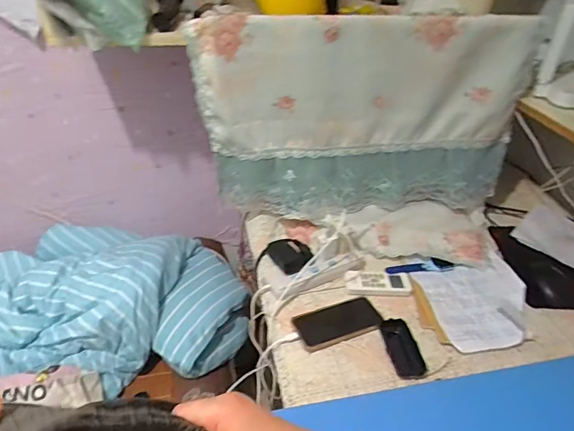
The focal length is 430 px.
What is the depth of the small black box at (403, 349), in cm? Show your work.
Edge pixels: (389, 318), (415, 379)
Actual size ≈ 11.3 cm
Size in pixels = √((415 - 389)² + (379 - 318)²) = 66 px
Distance = focal length × actual size / size in pixels = 430 × 11.3 / 66 = 73.6 cm
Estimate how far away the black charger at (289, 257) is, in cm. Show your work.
Edge pixels: (269, 243), (298, 271)
Actual size ≈ 8.3 cm
Size in pixels = √((298 - 269)² + (271 - 243)²) = 40 px
Distance = focal length × actual size / size in pixels = 430 × 8.3 / 40 = 89.2 cm
